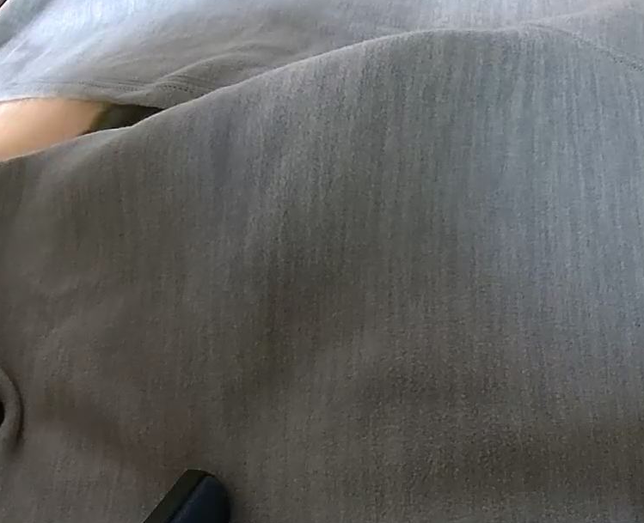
1. Which has the larger distance to the camera, the surface at x=352, y=258 or the surface at x=328, y=12? Answer in a sentence.
It would be the surface at x=328, y=12.
2. What's the distance from my viewpoint to the grey pants at x=535, y=264? Answer in a sentence.
The depth is 10.8cm.
3. does the camera sit more than 20cm from the surface at x=496, y=13
True or false?
false
4. does the surface at x=495, y=428 sit closer to the lens than the surface at x=53, y=161 does
True or false?
true
5. camera to the surface at x=530, y=309 distance pls
Answer in a sentence.
The surface at x=530, y=309 sits about 10.5cm away.
6. Are the camera and the surface at x=414, y=495 separated by more than 6cm? True or false?
true
7. Measure the straight-line distance from the grey pants at x=535, y=264 to the surface at x=53, y=161. Tell me briefly.
14.6cm or so.
8. How far from the surface at x=496, y=13 is the surface at x=328, y=12? Tell me briefly.
Straight line: 5.9cm.
